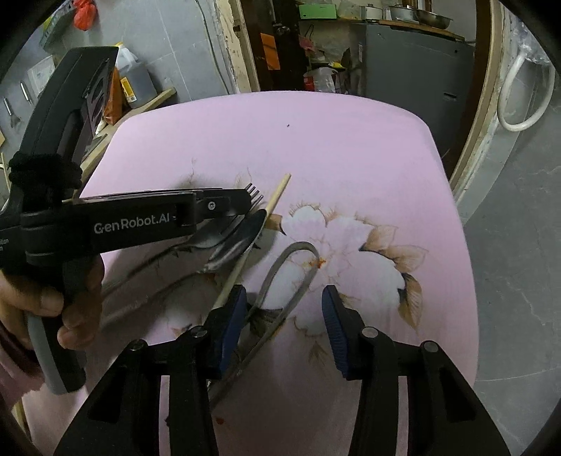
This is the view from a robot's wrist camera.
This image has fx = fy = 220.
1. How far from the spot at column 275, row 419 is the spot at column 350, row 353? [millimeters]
Roughly 65 mm in a straight line.
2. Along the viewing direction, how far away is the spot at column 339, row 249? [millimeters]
Its depth is about 139 mm.
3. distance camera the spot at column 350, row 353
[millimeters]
It's 67 mm away.
